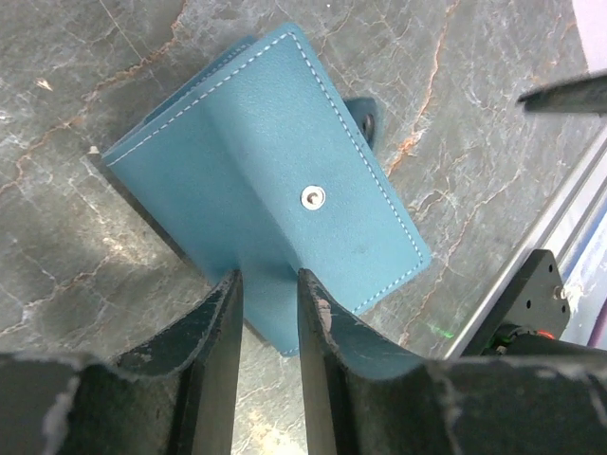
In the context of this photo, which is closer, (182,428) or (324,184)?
(182,428)

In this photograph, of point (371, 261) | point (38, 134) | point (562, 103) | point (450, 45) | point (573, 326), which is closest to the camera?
point (562, 103)

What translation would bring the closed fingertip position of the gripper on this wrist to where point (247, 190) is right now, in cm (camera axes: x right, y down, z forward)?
(-0.6, -3.2, -1.2)

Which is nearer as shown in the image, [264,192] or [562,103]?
[562,103]

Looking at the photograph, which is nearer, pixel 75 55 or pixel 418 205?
pixel 75 55

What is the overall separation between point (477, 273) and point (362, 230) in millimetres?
154

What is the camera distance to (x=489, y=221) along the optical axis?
0.281 meters

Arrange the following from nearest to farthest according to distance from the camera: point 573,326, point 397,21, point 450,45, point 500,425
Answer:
point 500,425, point 397,21, point 450,45, point 573,326

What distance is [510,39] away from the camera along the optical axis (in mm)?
295

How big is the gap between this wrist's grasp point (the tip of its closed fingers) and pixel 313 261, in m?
0.018

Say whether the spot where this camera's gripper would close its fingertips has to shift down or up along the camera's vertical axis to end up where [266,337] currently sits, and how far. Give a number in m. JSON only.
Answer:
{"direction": "down", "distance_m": 0.025}

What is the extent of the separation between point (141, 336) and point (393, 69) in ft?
0.590

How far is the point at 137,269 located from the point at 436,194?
6.87 inches

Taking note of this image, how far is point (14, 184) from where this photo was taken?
0.118 m

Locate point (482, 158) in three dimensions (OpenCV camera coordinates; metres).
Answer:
(0.115, -0.045, 0.274)

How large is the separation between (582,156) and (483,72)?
0.163 m

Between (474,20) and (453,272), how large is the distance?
0.161 m

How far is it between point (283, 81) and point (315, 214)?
46 millimetres

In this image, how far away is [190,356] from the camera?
0.074 meters

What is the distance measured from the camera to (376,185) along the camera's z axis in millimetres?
147

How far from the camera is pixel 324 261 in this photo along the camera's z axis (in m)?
0.151

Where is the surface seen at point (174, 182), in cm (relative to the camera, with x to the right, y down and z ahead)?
(-4.2, -1.5, 13.0)

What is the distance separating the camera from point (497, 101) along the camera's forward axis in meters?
0.284

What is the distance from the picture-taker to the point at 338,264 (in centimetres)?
15.3

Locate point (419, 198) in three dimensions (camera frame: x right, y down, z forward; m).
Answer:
(0.065, -0.016, 0.236)

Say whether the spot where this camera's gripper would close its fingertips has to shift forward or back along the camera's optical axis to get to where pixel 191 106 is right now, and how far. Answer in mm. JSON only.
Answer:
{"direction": "back", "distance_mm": 26}

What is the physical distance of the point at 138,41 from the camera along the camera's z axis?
0.461 ft
